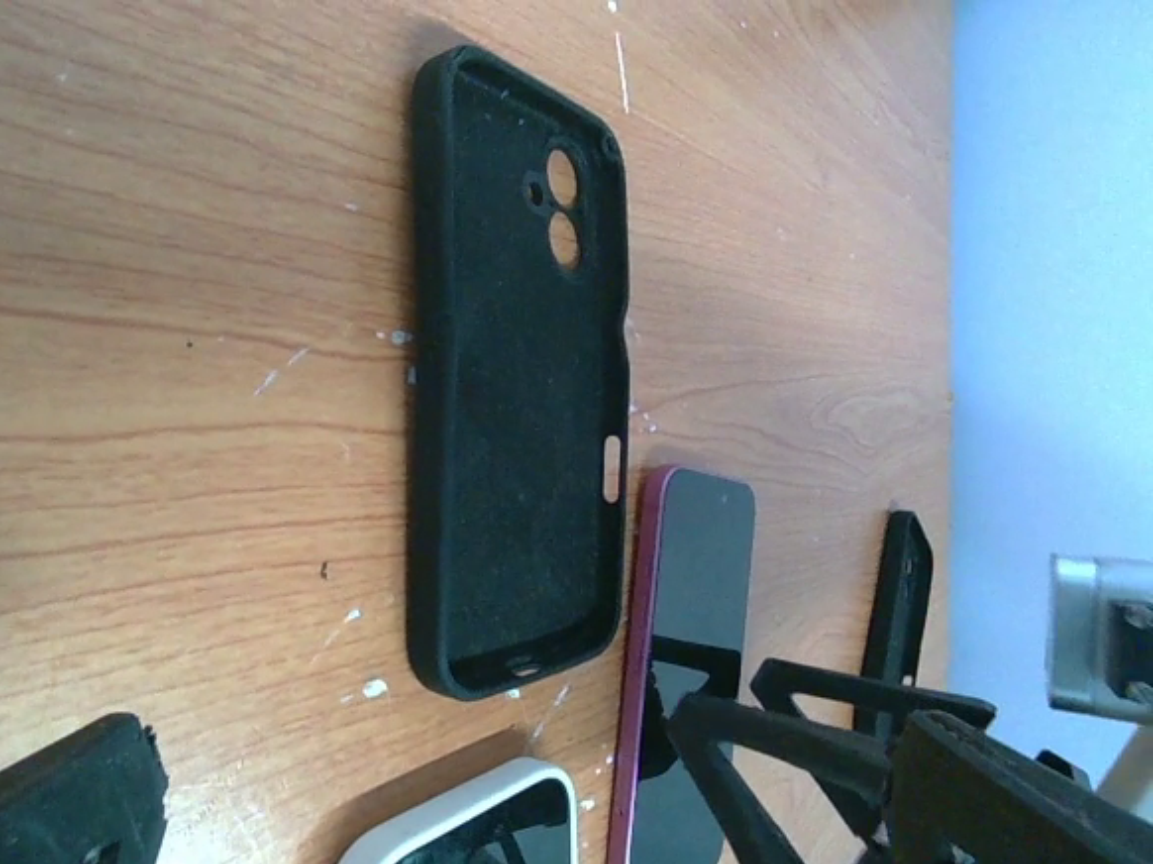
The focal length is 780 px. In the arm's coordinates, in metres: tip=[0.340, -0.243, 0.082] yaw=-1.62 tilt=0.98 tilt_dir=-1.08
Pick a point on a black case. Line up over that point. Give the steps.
Black case: at (516, 536)
Where the gripper would land: (208, 673)
Offset right in the image ≈ 0.081 m
Offset up in the image ≈ 0.021 m
Image right, in the arm's axes = (cos(yaw), sin(yaw)) = (cos(-1.62), sin(-1.62)) = (-0.049, -0.999)
Image up, in the arm's axes = (-sin(yaw), cos(yaw)) = (0.999, -0.049)
Move = offset right · image right + offset up · image up = 0.081 · (-0.049, -0.999) + 0.021 · (0.999, -0.049) = (0.017, -0.082) m
New position = tip + move = (0.340, -0.243) + (0.017, -0.082) = (0.357, -0.325) m
Distance to move = √(0.017² + (-0.082)²) = 0.084 m
Lined up already (within 0.02 m)? 0.084 ≥ 0.02, so no
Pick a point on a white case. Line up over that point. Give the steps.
White case: at (371, 857)
Where the gripper would land: (208, 673)
Offset right in the image ≈ 0.030 m
Offset up in the image ≈ -0.043 m
Image right, in the arm's axes = (cos(yaw), sin(yaw)) = (cos(-1.62), sin(-1.62)) = (-0.049, -0.999)
Image up, in the arm's axes = (-sin(yaw), cos(yaw)) = (0.999, -0.049)
Move = offset right · image right + offset up · image up = 0.030 · (-0.049, -0.999) + (-0.043) · (0.999, -0.049) = (-0.044, -0.028) m
New position = tip + move = (0.340, -0.243) + (-0.044, -0.028) = (0.296, -0.271) m
Distance to move = √((-0.044)² + (-0.028)²) = 0.052 m
Lined up already (within 0.02 m)? 0.052 ≥ 0.02, so no
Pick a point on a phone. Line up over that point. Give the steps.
Phone: at (688, 615)
Where the gripper would land: (208, 673)
Offset right in the image ≈ 0.168 m
Offset up in the image ≈ -0.011 m, after correcting for the viewing angle (in raw pixels, the point is above the landing spot)
Image right, in the arm's axes = (cos(yaw), sin(yaw)) = (cos(-1.62), sin(-1.62)) = (-0.049, -0.999)
Image up, in the arm's axes = (-sin(yaw), cos(yaw)) = (0.999, -0.049)
Move = offset right · image right + offset up · image up = 0.168 · (-0.049, -0.999) + (-0.011) · (0.999, -0.049) = (-0.019, -0.167) m
New position = tip + move = (0.340, -0.243) + (-0.019, -0.167) = (0.321, -0.410) m
Distance to move = √((-0.019)² + (-0.167)²) = 0.168 m
Lined up already (within 0.02 m)? 0.168 ≥ 0.02, so no
